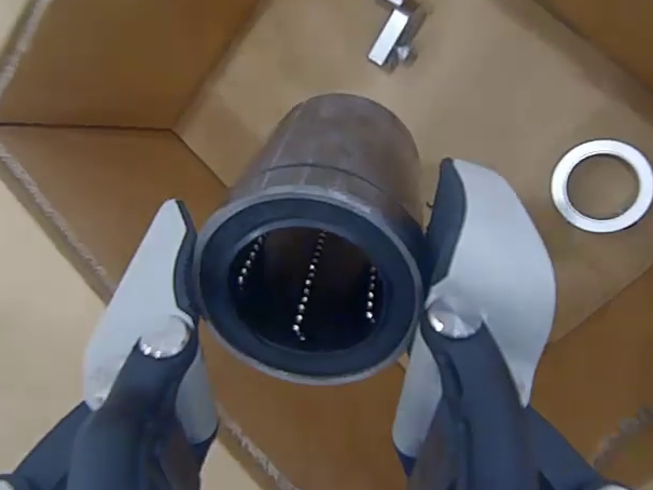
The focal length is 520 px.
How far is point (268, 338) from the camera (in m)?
0.109
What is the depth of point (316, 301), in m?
0.117
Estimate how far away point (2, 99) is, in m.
0.252
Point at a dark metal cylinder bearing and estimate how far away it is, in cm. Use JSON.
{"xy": [307, 276], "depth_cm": 12.1}
